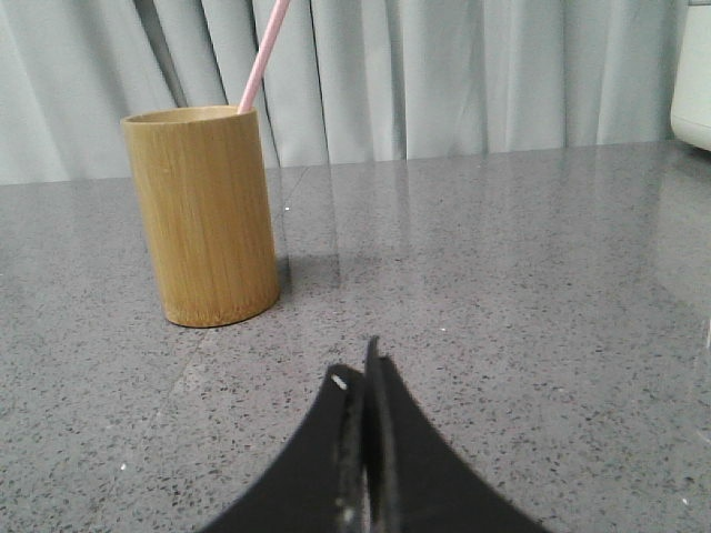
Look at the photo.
Query: Could you tell me whether the wooden cup at 196,156 would fit into a gap 0.05 metres wide? Yes or no?
Result: No
Query: What is the depth value of the wooden cup at 196,156?
Result: 0.313 metres from the camera.
Query: please estimate depth for the pink stick at 256,71
Result: Roughly 0.344 metres from the viewpoint.
Query: What length does the wooden cup at 196,156 have?
Result: That's around 0.149 metres.
